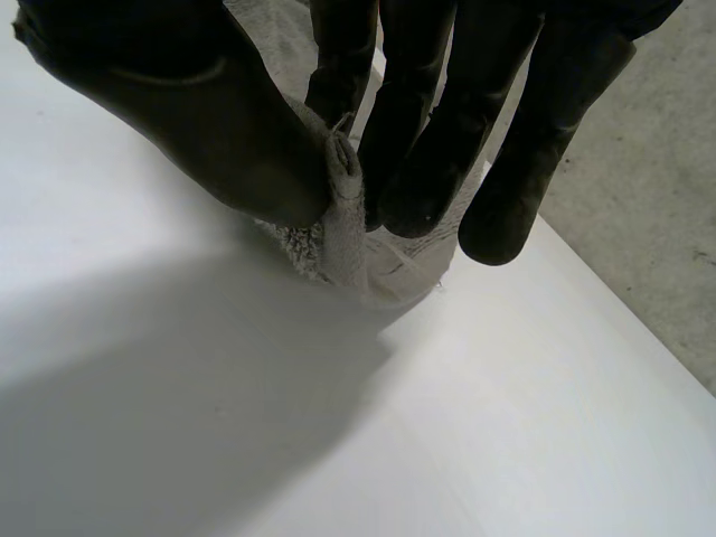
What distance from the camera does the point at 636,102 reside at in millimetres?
559

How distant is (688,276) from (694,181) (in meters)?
0.120

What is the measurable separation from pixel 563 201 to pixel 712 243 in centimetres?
18.0

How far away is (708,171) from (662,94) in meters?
0.110

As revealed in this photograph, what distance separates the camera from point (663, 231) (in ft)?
1.858

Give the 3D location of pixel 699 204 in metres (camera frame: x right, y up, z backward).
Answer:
(0.429, 0.075, -0.541)

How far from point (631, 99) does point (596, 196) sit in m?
0.128

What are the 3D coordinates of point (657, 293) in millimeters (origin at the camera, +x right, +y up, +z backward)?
(404, -38, -582)

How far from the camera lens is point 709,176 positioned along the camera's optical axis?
53.2cm

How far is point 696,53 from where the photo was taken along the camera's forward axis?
52.0cm

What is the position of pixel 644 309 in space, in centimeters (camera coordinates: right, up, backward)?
(39.4, -6.0, -59.1)

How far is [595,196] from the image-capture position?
0.603 meters

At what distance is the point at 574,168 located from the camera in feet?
2.004

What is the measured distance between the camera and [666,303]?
1.896 feet

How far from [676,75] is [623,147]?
0.313 ft

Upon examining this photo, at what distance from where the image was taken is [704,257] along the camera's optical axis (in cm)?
54.8

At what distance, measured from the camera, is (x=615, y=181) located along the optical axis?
586mm
